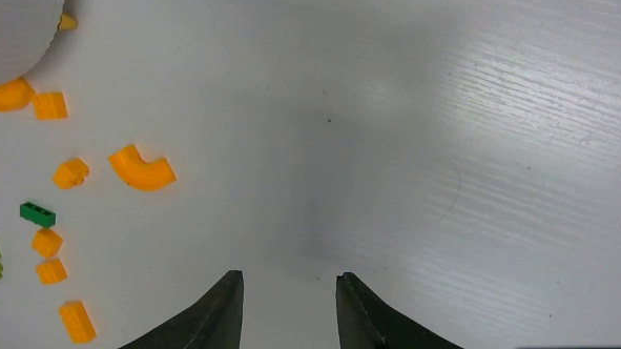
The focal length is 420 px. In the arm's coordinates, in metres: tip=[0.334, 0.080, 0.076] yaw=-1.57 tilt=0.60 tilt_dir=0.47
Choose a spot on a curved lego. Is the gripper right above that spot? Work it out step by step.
Curved lego: at (147, 177)
Going straight down, the gripper lands at: (338, 206)
Error right in the image ~ -0.117 m
Error up in the image ~ 0.012 m
Image right, in the arm's axes = (cos(yaw), sin(yaw)) = (cos(-1.57), sin(-1.57)) = (0.001, -1.000)
Image up, in the arm's axes = (-sin(yaw), cos(yaw)) = (1.000, 0.001)
Move = error right * image right + error up * image up = -0.117 * (0.001, -1.000) + 0.012 * (1.000, 0.001) = (0.012, 0.117) m
Target = tip + move = (0.334, 0.080) + (0.012, 0.117) = (0.346, 0.197) m
Length of the move = sqrt(0.012**2 + 0.117**2) = 0.118 m
Lined up (within 0.02 m)? 0.118 >= 0.02, so no
